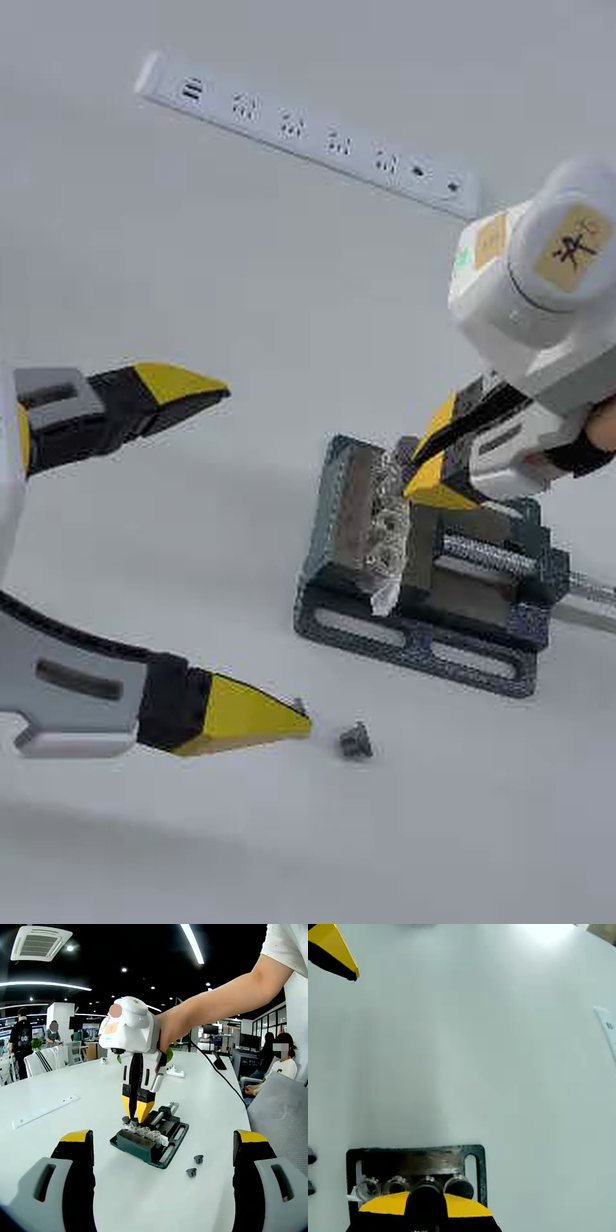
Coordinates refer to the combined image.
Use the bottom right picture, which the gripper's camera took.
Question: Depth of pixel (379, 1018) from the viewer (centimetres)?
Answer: 22.8 centimetres

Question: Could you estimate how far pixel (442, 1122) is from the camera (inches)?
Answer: 7.7 inches

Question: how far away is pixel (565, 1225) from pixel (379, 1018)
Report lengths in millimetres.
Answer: 343 millimetres

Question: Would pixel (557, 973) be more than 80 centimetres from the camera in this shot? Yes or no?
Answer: No

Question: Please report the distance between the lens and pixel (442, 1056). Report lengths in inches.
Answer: 8.7 inches

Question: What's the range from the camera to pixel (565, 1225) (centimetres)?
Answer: 17.5 centimetres

